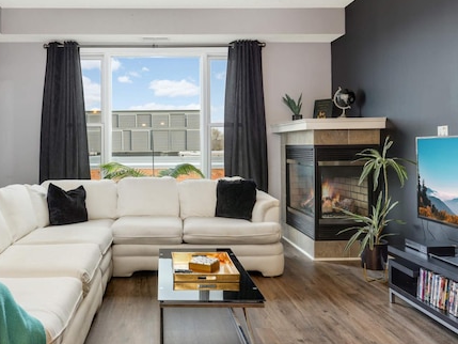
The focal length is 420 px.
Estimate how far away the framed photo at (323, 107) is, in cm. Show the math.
Endpoints: (313, 110), (334, 110)
Real span ≈ 24.7 cm
Span in the image = 334 - 313 = 21 px
Depth = focal length · real span / span in the image = 420 · 24.7 / 21 = 494.0 cm
